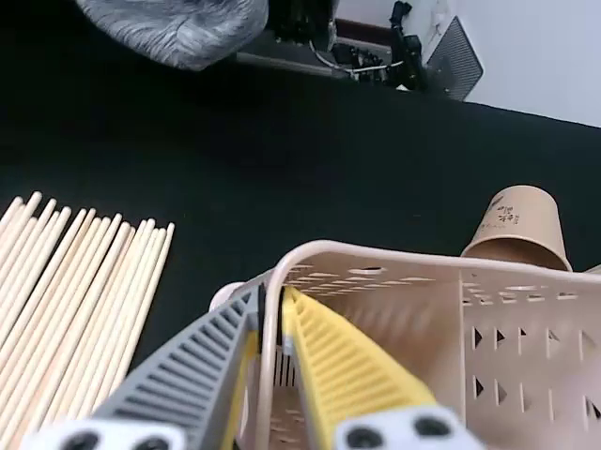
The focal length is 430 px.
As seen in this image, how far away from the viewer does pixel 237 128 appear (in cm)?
38.2

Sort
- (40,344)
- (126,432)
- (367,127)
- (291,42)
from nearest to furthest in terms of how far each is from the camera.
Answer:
1. (126,432)
2. (40,344)
3. (367,127)
4. (291,42)

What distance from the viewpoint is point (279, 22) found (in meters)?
1.715

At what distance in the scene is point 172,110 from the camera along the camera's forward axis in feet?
1.232

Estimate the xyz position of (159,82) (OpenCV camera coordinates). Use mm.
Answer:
(-118, -125, 389)

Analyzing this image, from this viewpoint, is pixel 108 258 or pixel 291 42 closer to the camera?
pixel 108 258

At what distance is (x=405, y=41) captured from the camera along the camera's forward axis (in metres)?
1.604

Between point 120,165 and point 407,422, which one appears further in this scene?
point 120,165

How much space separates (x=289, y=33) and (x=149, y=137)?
1523 mm

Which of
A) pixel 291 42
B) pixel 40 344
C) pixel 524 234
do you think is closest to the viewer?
pixel 40 344

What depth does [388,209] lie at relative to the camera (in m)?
0.383

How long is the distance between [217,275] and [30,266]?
116 millimetres

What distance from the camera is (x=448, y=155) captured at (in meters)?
0.438

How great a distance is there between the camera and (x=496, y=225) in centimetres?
33.9

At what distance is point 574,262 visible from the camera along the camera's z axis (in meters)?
0.408

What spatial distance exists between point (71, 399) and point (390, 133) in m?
0.352

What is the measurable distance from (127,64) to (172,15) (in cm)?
8.0

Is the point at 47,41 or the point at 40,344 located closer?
the point at 40,344

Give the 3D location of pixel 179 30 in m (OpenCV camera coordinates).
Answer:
(-0.087, -0.150, 0.339)

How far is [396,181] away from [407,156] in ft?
0.121

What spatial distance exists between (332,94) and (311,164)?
0.329 feet

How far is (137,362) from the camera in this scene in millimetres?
255

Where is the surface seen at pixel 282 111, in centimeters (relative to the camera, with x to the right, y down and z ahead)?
(-0.7, -10.4, 40.8)
